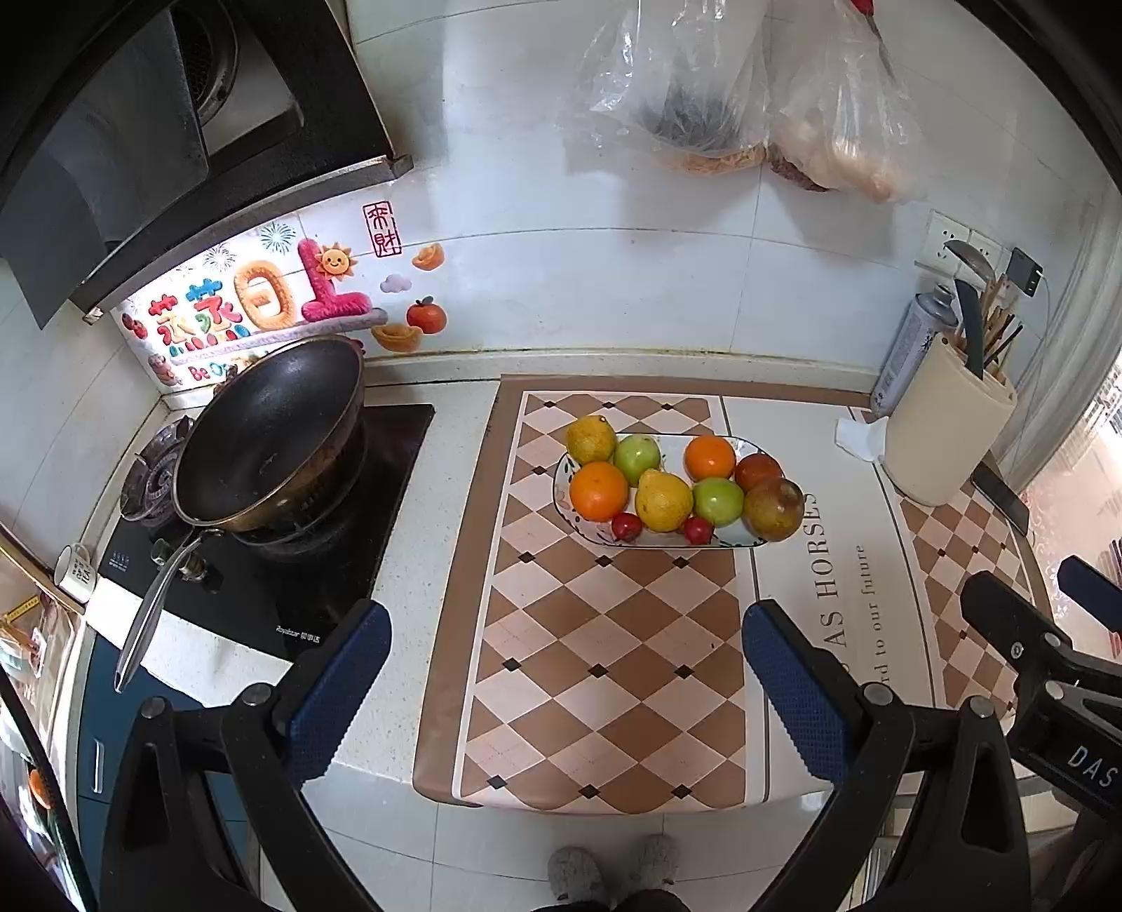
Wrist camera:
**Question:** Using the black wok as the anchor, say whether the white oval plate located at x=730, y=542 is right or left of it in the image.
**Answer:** Right

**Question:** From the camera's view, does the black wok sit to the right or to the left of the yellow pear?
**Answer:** Left

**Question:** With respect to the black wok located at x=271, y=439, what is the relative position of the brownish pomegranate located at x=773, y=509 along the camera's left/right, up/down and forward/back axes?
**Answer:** Right by 24.6 inches, down by 3.4 inches, back by 5.2 inches

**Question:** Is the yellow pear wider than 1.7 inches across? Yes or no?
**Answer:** Yes

